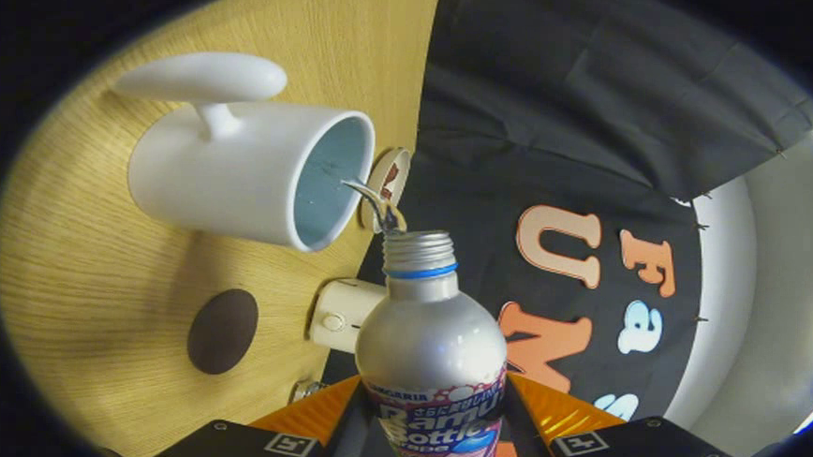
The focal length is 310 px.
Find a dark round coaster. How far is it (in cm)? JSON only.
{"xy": [227, 317], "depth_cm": 21.2}
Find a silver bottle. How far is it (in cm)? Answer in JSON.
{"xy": [431, 350], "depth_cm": 10.2}
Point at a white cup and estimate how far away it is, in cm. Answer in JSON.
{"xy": [243, 161], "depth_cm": 7.8}
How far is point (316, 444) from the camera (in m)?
0.074
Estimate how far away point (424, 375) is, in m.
0.101
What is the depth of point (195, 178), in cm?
7.9
